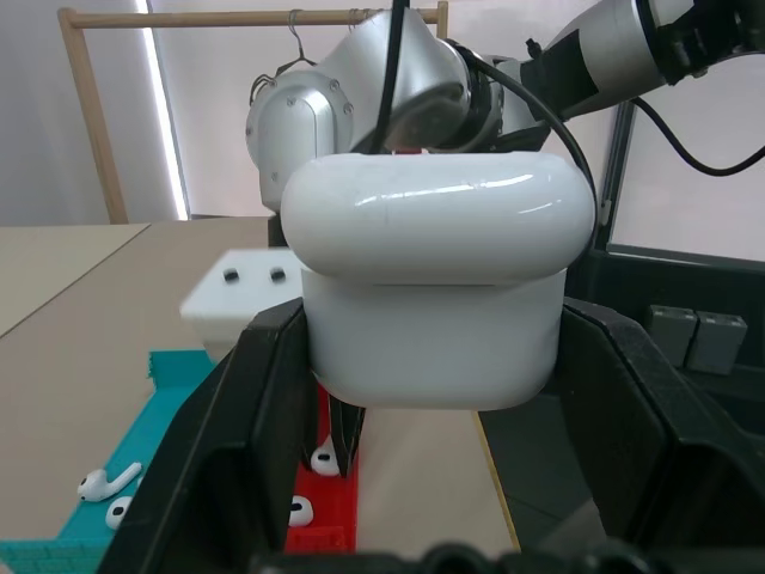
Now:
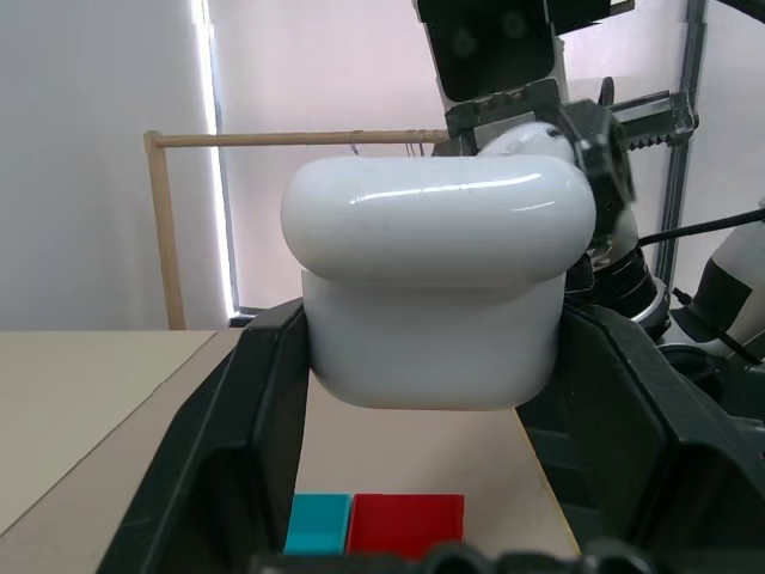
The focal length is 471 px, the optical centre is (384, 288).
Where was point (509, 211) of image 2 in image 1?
moved
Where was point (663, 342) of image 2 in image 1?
hidden
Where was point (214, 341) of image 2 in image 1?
[149, 231]
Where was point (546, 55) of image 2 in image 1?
out of view
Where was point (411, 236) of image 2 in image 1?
moved
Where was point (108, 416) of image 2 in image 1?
[31, 299]
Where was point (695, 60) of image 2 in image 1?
out of view
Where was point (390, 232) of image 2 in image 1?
moved
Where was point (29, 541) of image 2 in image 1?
out of view
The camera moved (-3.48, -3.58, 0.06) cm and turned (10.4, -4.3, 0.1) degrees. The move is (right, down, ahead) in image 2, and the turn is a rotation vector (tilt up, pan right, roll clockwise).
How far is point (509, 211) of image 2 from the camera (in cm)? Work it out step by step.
Same point in image 1: it moved, so can't triangulate
Depth ≈ 7.1 cm
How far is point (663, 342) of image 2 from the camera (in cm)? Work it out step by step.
Same point in image 1: hidden, so can't triangulate
Depth ≈ 31.0 cm
